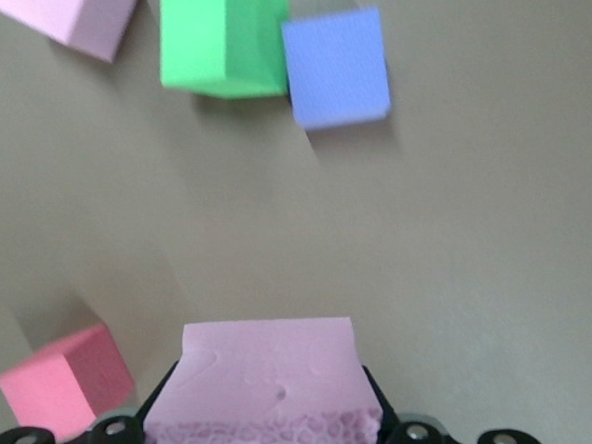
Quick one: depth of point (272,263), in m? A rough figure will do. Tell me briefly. 0.37 m, roughly.
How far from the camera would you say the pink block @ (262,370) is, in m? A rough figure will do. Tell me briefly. Roughly 0.14 m.
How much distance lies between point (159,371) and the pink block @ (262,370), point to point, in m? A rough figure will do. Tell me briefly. Somewhere around 0.28 m.
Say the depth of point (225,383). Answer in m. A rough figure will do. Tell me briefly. Roughly 0.14 m.
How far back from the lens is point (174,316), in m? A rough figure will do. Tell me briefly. Estimated at 0.39 m.
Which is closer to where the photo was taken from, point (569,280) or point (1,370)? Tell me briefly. Point (569,280) is nearer.
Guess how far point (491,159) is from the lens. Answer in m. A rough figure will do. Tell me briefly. Point (491,159) sits about 0.34 m away.
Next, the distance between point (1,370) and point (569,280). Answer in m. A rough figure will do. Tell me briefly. Best guess: 0.47 m.
